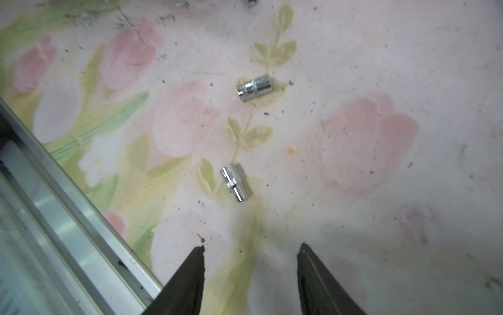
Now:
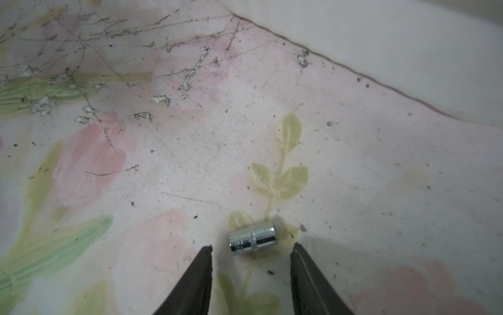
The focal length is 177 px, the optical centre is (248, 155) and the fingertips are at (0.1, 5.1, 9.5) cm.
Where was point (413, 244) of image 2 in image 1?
[370, 84]
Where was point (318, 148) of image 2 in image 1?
[305, 27]
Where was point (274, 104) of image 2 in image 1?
out of view
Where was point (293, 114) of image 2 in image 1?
[287, 4]
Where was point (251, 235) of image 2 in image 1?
[253, 83]
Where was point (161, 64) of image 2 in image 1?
out of view
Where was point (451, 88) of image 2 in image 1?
out of view
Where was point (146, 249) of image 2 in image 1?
[176, 110]
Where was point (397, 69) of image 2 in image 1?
out of view
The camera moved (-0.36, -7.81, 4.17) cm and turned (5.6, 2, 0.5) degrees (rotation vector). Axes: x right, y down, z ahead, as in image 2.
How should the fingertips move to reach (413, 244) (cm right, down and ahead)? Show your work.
In image 1: (370, 84)
Lens distortion: small, but non-square pixels can throw off triangulation
Estimated depth ≈ 9.1 cm
Right of the camera ≈ 8.6 cm
Down from the camera ≈ 4.3 cm
Offset = (right, down, depth) - fingertips = (8.6, 4.3, 9.1) - (0.1, 5.1, 9.5) = (8.5, -0.8, -0.4) cm
If I closed now, would that point be between the fingertips? no
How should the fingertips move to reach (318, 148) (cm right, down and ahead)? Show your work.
In image 1: (305, 27)
Lens distortion: small, but non-square pixels can throw off triangulation
Estimated depth ≈ 11.1 cm
Right of the camera = (x - centre x) * depth / focal length = (318 - 248) * 11.1 / 177 = 4.4 cm
Down from the camera = (y - centre y) * depth / focal length = (148 - 155) * 11.1 / 177 = -0.4 cm
Offset = (right, down, depth) - fingertips = (4.4, -0.4, 11.1) - (0.1, 5.1, 9.5) = (4.3, -5.5, 1.6) cm
If I closed now, would that point be between the fingertips? no
